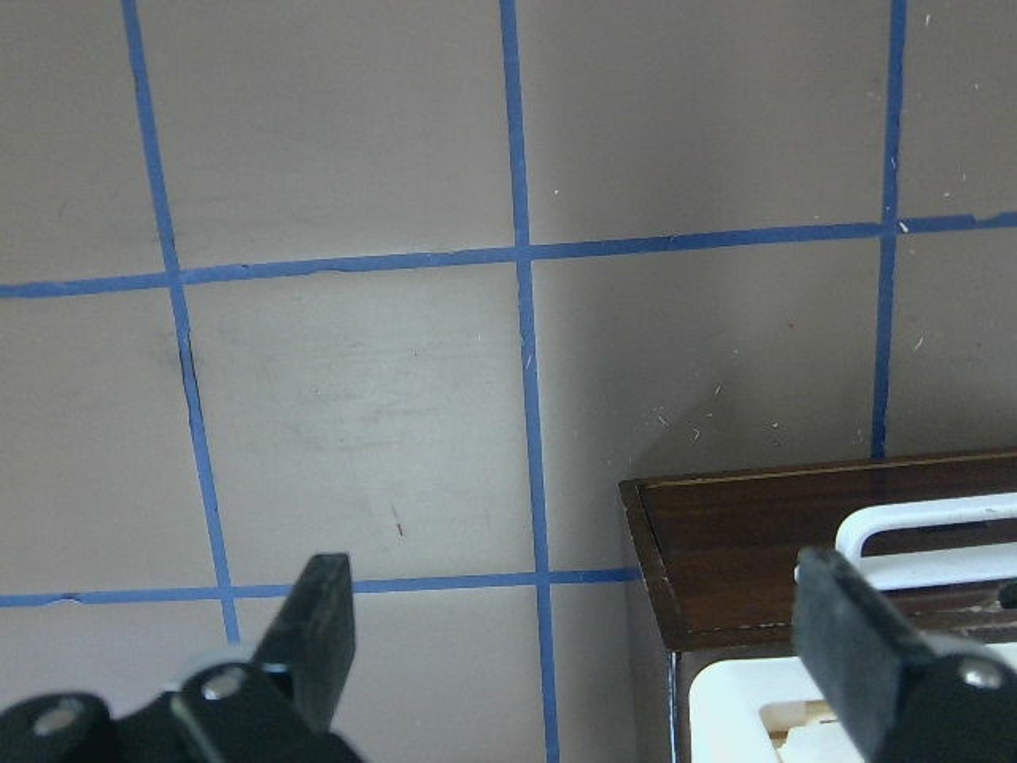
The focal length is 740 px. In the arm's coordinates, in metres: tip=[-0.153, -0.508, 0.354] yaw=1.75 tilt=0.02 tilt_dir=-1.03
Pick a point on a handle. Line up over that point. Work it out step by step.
Handle: at (979, 563)
Going straight down, the gripper lands at: (558, 327)
Offset right in the picture ≈ 0.207 m
Offset up in the picture ≈ -0.101 m
Picture right, in the arm's axes = (cos(yaw), sin(yaw)) = (cos(1.75), sin(1.75)) = (-0.178, 0.984)
Picture up, in the arm's axes = (-sin(yaw), cos(yaw)) = (-0.984, -0.178)
Move = offset right × picture right + offset up × picture up = 0.207 × (-0.178, 0.984) + (-0.101) × (-0.984, -0.178) = (0.063, 0.222) m
Goal = tip + move = (-0.153, -0.508) + (0.063, 0.222) = (-0.090, -0.286) m
Length of the move = √(0.063² + 0.222²) = 0.231 m
Already lined up (within 0.02 m)? 0.231 ≥ 0.02, so no
